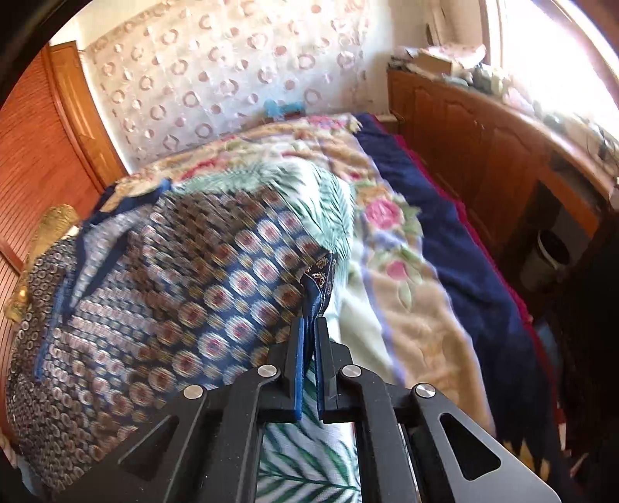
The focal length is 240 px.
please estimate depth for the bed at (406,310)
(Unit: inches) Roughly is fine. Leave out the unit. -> 17
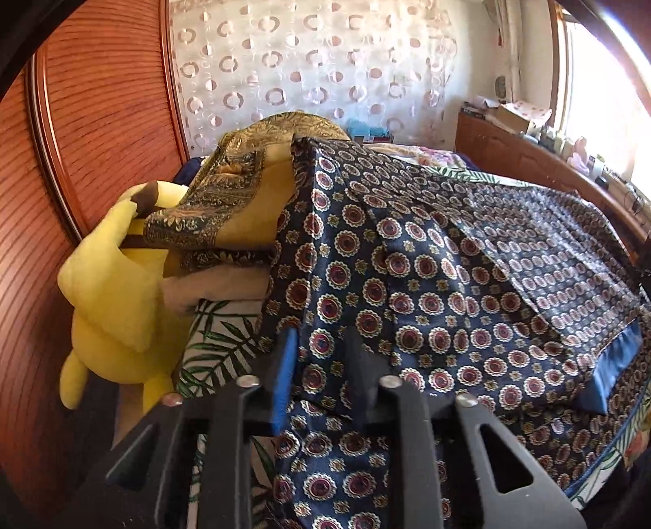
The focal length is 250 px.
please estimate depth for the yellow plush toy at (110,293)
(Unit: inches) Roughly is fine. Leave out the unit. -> 9
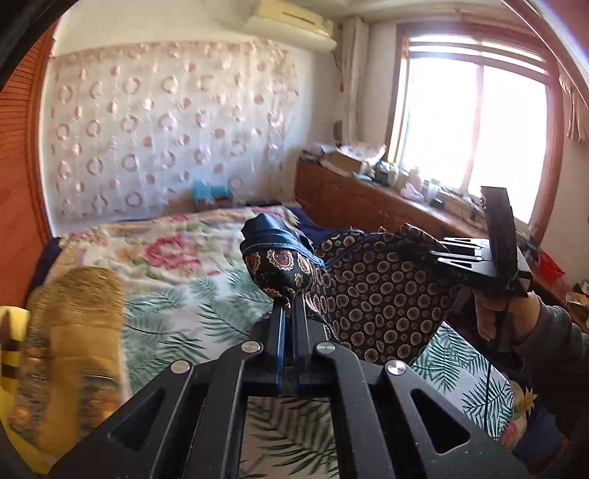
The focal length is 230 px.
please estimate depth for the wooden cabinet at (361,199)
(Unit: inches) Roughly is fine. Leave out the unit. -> 63
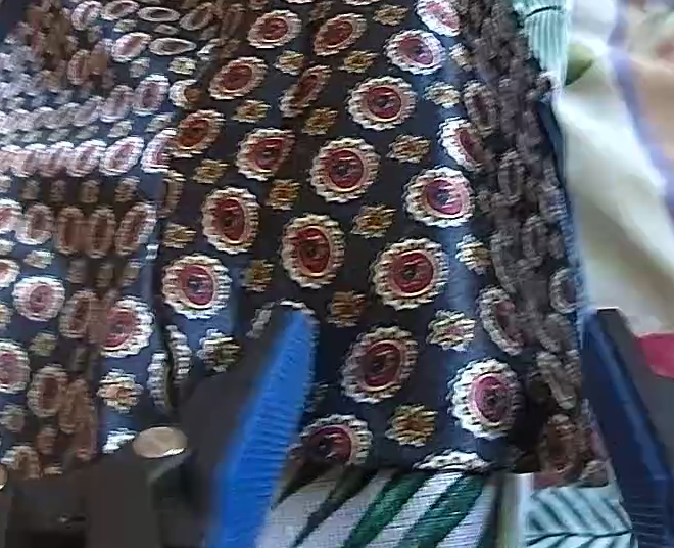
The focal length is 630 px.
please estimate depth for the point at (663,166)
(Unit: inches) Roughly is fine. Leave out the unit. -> 16
